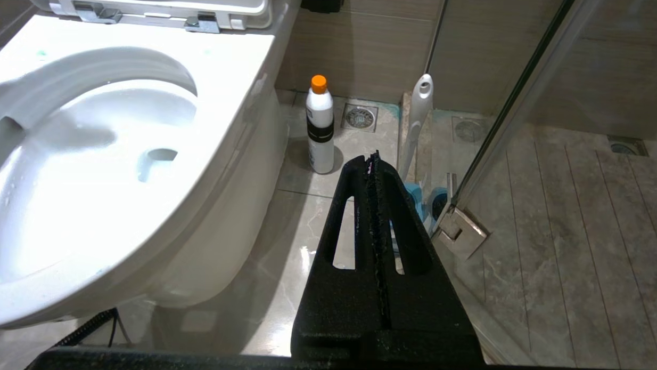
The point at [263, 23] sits 53.3 centimetres from the camera.
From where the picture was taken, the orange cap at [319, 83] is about 64.8 centimetres away.
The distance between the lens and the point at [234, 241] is 63.7 centimetres.
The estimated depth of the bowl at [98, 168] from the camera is 54.7 centimetres.
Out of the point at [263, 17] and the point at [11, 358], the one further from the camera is the point at [11, 358].
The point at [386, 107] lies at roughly 94.5 centimetres from the camera.
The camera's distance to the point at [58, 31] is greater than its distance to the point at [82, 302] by 21.4 centimetres.
